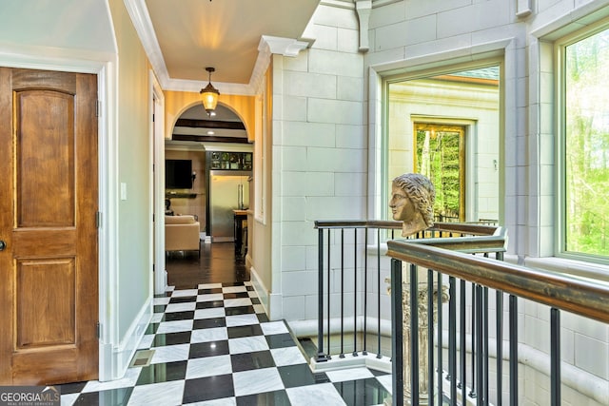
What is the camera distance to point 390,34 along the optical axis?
10.4 feet

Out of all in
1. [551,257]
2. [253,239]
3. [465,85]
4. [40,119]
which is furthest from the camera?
[253,239]

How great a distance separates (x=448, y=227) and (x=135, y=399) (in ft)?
7.09

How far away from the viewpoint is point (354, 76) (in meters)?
3.27

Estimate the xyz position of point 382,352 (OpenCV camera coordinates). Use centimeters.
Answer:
(76, 146, 321)

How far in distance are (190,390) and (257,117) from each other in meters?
3.14

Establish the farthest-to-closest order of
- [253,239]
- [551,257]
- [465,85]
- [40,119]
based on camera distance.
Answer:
[253,239] > [465,85] > [551,257] > [40,119]

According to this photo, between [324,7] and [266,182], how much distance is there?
177cm

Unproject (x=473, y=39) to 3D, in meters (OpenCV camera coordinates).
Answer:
(1.43, -1.39, 2.80)

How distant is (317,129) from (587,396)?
9.38 feet

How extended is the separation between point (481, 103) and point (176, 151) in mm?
8667

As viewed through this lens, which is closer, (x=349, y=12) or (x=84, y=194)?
(x=84, y=194)

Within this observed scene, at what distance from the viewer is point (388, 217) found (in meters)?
3.33

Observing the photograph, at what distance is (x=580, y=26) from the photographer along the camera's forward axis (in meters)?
2.33

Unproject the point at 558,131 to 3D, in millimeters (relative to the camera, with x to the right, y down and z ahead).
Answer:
(1956, -550, 2541)

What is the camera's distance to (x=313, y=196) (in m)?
3.19

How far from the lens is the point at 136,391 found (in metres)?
1.98

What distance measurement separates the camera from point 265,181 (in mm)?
3549

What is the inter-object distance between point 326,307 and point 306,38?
2.56 metres

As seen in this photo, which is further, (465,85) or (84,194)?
(465,85)

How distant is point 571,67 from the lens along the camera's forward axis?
2.49 meters

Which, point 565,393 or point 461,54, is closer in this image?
point 565,393

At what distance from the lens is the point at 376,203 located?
10.6ft
